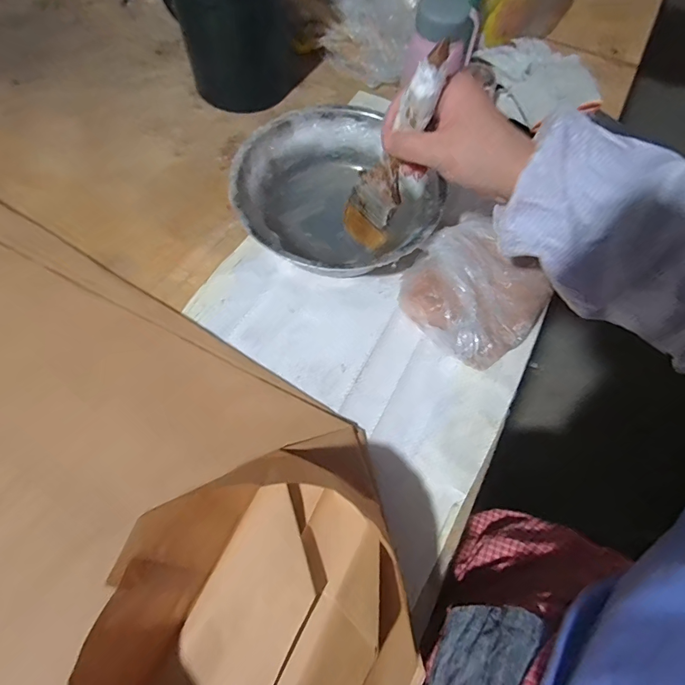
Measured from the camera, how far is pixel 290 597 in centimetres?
32.4

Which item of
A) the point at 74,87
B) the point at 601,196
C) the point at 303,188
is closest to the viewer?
the point at 601,196

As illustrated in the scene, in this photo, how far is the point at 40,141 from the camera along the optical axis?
0.55 metres

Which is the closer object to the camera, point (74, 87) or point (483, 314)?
point (483, 314)

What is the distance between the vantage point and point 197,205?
509mm

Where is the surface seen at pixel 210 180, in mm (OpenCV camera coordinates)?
(-172, -212, 525)

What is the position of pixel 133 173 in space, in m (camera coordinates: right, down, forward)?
(-0.275, -0.223, 0.528)

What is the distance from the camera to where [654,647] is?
0.20 metres

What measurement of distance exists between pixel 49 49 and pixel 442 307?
736mm

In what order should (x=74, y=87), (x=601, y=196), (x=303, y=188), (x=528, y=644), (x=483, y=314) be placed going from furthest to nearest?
(x=74, y=87) → (x=303, y=188) → (x=483, y=314) → (x=528, y=644) → (x=601, y=196)

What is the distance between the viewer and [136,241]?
487mm

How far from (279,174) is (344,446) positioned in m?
0.33

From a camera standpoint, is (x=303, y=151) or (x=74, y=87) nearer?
(x=303, y=151)

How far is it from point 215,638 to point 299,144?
0.51 meters

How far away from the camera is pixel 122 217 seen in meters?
0.50

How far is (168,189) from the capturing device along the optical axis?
519 mm

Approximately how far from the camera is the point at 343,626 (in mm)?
294

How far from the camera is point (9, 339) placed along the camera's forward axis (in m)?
0.43

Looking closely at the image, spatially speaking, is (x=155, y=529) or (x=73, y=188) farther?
(x=73, y=188)

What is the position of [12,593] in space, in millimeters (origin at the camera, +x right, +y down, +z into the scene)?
(-303, 231, 369)

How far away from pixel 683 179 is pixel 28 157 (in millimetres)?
715

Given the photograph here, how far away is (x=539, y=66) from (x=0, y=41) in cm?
81.7

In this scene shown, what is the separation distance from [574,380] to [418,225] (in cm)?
90.6
